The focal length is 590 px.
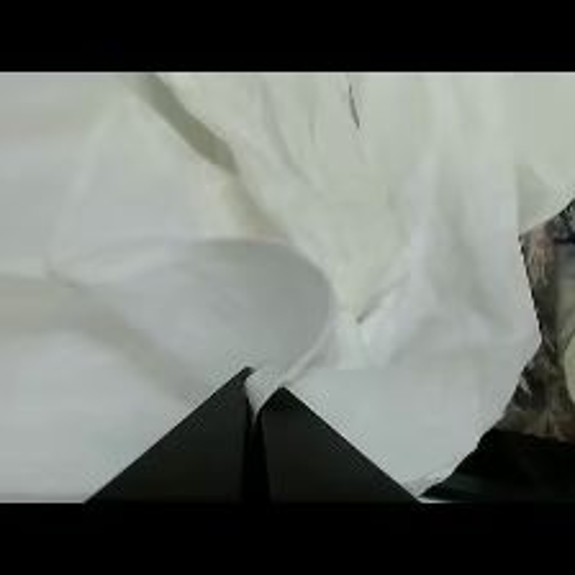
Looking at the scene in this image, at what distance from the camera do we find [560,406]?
1.501 ft

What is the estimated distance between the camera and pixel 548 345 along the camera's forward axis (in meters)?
0.453

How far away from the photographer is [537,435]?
1.504 ft

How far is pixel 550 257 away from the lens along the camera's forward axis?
44.4 cm

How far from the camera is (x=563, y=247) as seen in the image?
443mm
